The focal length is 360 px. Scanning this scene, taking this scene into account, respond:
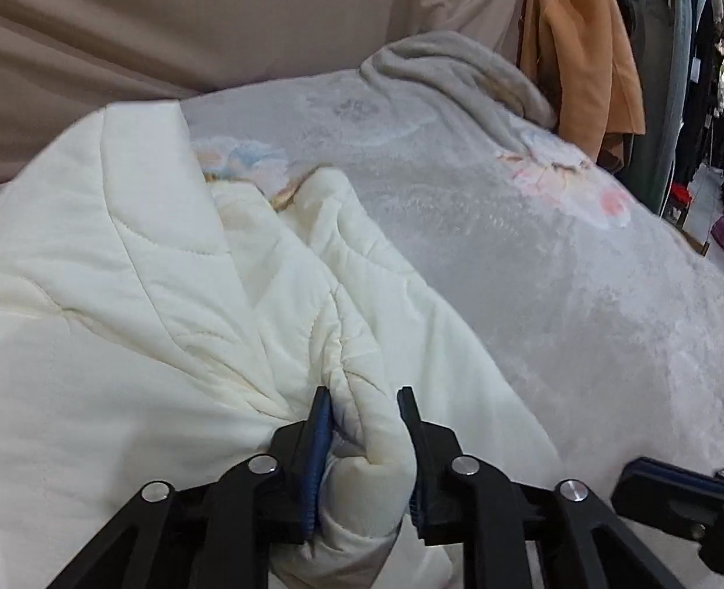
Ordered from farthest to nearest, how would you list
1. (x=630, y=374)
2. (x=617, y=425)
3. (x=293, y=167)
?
(x=293, y=167)
(x=630, y=374)
(x=617, y=425)

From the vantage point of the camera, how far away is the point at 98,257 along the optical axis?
13.8 centimetres

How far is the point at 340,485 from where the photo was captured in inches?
2.87

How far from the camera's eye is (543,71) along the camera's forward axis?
0.57m

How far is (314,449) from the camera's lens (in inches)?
3.17

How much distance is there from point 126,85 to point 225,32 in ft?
0.54

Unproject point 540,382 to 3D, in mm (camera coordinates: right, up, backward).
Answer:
(119, -58, -215)

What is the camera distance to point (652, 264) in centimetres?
31.5

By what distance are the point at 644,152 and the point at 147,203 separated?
0.92 m

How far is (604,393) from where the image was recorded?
8.09 inches

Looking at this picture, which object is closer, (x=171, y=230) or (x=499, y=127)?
(x=171, y=230)

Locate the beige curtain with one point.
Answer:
[189, 11]

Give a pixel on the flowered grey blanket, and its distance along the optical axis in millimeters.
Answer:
[568, 304], 269 millimeters

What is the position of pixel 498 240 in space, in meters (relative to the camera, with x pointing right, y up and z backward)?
(0.130, 0.052, -0.323)

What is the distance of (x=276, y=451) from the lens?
8.0 cm

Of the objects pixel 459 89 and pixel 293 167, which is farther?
pixel 459 89

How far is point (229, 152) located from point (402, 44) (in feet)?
1.25

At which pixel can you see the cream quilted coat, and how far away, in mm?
[130,333], 126 mm

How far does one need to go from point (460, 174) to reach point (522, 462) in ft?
1.16

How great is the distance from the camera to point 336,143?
0.41 meters
